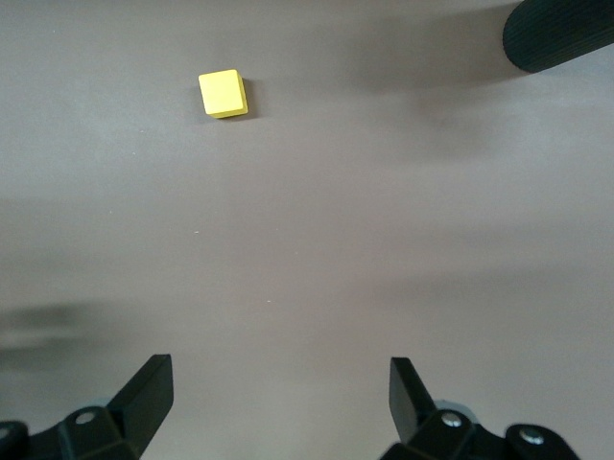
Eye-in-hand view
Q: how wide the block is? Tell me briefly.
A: About 2.2 in, judging by the image.
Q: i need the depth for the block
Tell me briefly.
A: About 18.6 in from the camera.
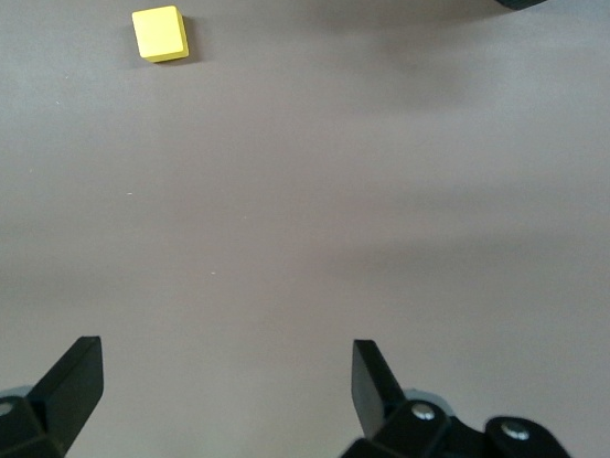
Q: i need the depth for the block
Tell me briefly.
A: About 18.6 in from the camera.
